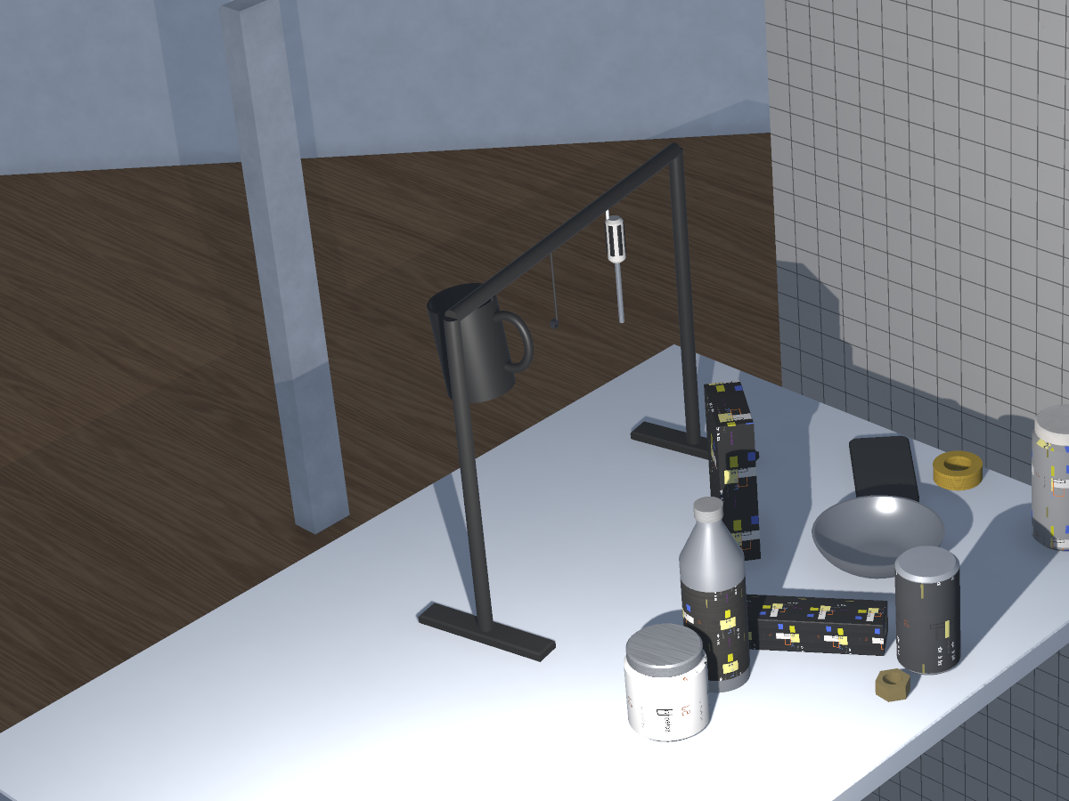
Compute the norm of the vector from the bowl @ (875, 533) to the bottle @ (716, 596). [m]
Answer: 0.35
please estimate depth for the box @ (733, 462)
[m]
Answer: 3.07
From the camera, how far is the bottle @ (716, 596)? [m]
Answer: 2.87
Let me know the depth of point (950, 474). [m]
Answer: 3.22
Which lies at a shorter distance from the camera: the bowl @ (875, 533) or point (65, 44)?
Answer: bowl @ (875, 533)
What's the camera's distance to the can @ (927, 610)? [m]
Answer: 2.88
